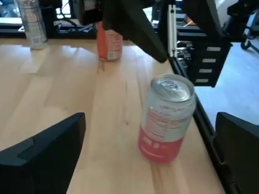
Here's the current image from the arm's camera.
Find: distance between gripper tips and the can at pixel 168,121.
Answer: approx. 5.0 inches
